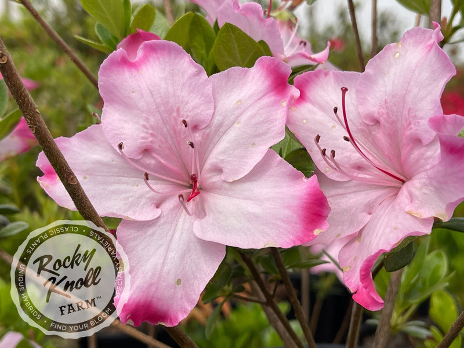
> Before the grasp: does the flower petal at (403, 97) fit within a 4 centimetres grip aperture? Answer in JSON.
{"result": true}
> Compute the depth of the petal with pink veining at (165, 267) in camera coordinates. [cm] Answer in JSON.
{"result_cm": 18.2}
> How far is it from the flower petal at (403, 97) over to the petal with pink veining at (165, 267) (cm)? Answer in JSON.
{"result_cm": 7.3}
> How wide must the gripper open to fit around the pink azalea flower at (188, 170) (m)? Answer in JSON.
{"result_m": 0.071}
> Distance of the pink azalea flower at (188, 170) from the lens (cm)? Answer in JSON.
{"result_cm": 20.5}
